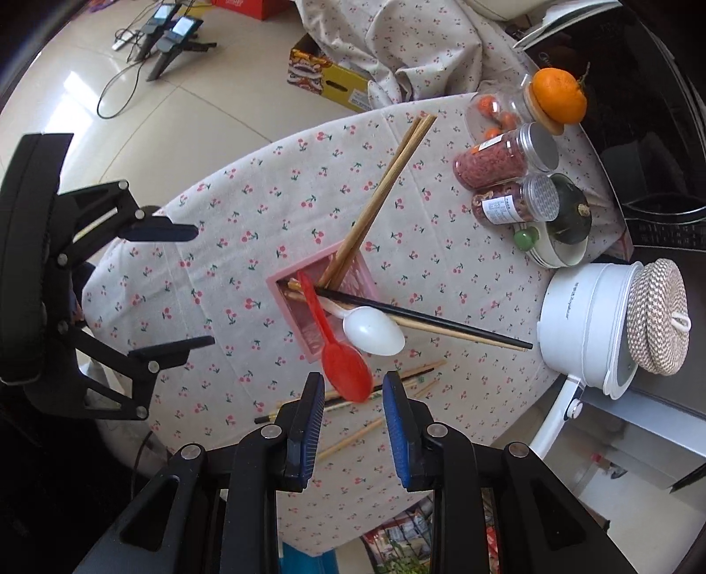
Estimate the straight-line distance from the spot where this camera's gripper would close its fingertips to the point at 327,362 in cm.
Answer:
1.9

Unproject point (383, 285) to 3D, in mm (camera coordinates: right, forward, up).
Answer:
(35, 329, 31)

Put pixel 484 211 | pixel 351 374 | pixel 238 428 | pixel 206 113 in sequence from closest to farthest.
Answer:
pixel 351 374, pixel 238 428, pixel 484 211, pixel 206 113

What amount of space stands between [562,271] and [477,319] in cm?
20.8

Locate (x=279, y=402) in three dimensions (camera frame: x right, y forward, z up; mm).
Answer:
(-91, 309, -112)

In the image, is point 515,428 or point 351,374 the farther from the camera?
point 515,428

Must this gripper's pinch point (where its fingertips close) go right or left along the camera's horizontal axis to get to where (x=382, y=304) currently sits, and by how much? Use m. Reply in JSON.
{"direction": "right", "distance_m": 0.020}

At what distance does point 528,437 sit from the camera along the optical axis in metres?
0.95

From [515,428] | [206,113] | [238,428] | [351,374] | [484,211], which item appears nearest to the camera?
[351,374]

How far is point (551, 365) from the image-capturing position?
16.16 inches

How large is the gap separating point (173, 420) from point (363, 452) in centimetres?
26.7

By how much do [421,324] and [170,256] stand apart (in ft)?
0.89

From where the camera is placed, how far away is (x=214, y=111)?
1.554ft

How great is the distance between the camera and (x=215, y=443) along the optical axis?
0.952 ft

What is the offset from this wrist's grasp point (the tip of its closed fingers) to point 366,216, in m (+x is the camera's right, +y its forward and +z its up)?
(0.006, 0.035, 0.096)

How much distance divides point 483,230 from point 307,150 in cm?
26.6

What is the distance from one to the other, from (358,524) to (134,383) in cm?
44.2

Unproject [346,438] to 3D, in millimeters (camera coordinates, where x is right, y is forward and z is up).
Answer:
(-11, 345, -175)

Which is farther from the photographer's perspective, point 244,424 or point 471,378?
point 471,378

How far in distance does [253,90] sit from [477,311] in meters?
0.72

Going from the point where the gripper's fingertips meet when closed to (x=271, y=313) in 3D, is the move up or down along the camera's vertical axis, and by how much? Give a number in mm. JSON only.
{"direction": "up", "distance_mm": 33}

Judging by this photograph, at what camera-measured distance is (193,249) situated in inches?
10.20

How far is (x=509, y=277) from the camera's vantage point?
0.38 meters

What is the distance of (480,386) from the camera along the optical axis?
0.40 metres

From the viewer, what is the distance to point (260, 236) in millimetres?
280

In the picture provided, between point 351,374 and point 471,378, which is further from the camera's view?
point 471,378

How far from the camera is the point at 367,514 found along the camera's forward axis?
1.219 ft
